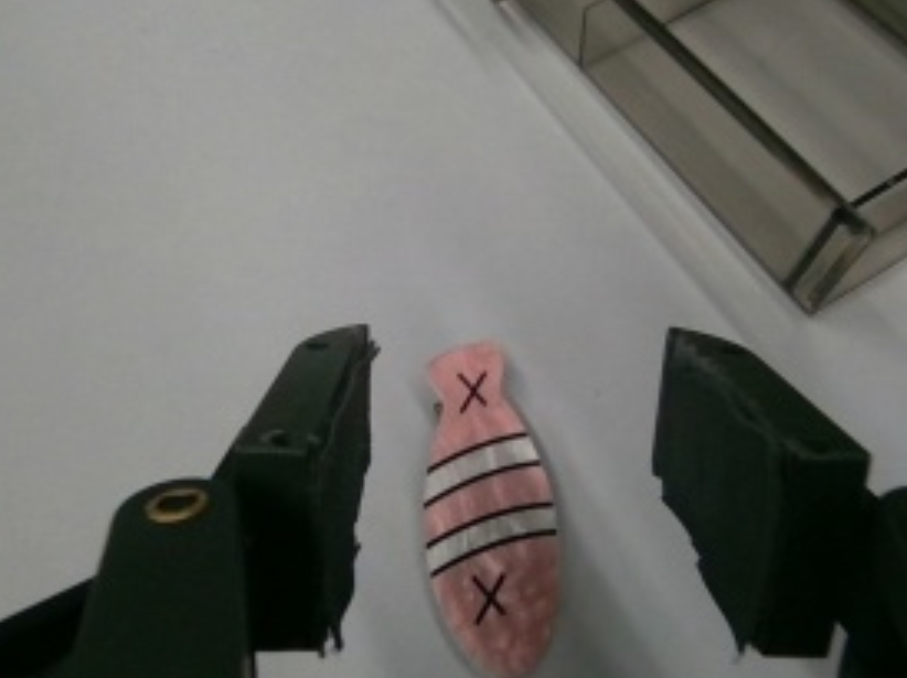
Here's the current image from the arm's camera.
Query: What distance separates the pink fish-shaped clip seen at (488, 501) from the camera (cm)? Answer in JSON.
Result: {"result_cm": 12.9}
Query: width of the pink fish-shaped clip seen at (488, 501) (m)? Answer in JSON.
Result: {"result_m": 0.023}
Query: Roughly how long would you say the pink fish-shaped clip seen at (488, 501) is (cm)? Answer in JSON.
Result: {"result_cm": 5.8}
